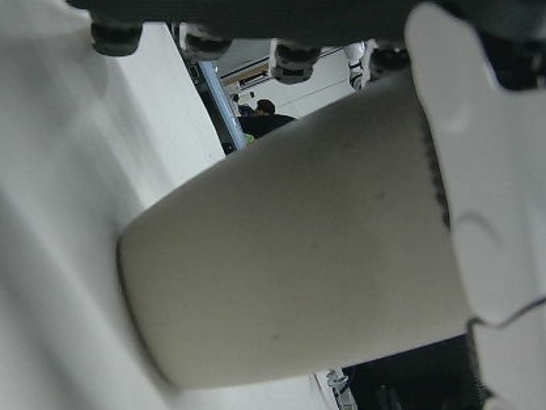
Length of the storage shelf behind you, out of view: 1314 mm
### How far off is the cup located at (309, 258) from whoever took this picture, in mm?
134

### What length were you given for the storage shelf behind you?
The storage shelf's length was given as 1314 mm.

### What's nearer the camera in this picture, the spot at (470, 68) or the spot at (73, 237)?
spot at (470, 68)

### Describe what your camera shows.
A pale, cup-like tapered object lies sideways across the view against a white surface, with white and dark gripper parts around the edges and a person in dark clothing in the background.

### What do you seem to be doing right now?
Grasping or handling a pale, tapered object

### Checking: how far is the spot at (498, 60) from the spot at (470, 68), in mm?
3

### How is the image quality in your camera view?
Dim, slightly soft and grainy

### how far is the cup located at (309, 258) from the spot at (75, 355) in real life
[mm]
53

